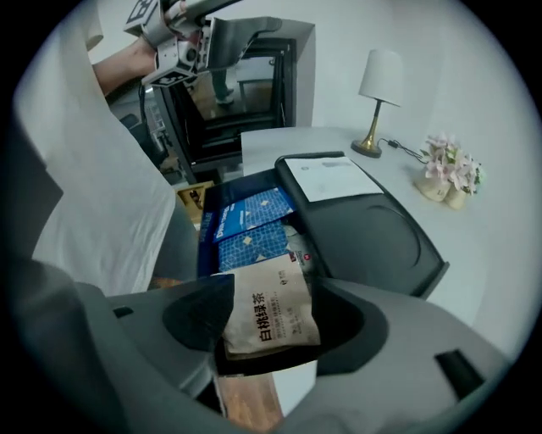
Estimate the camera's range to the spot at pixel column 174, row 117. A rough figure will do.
25 inches

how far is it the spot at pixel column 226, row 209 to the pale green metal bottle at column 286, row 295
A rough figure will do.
The camera can't see the pale green metal bottle from here.

